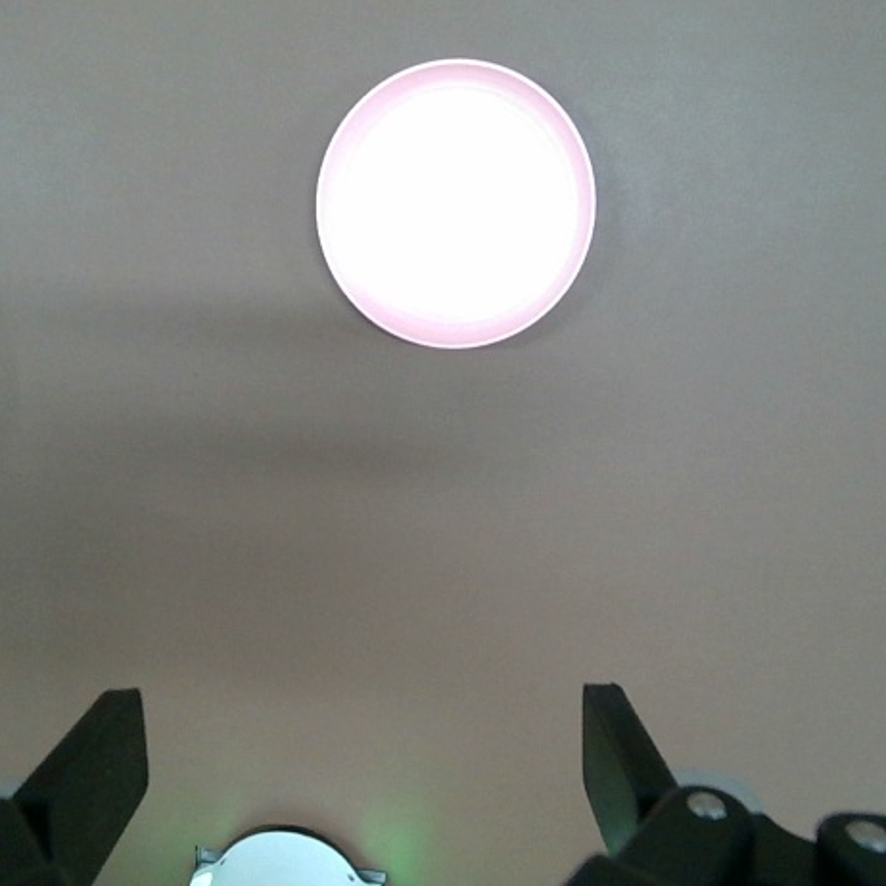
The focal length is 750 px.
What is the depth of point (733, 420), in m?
0.573
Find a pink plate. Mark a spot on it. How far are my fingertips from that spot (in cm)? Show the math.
Where the fingertips would meet: at (364, 699), depth ≈ 16.4 cm
Pink plate: at (457, 185), depth ≈ 53.3 cm
Ahead = object depth - fingertip depth = 53.3 - 16.4 = 36.9 cm
Right of the fingertips ≈ 4.3 cm
Down from the fingertips ≈ -23.5 cm
Distance = sqrt(ahead^2 + right^2 + down^2) = sqrt(36.9^2 + 4.3^2 + (-23.5)^2) = 44.0 cm
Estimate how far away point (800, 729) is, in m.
0.640
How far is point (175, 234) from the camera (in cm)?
56.4
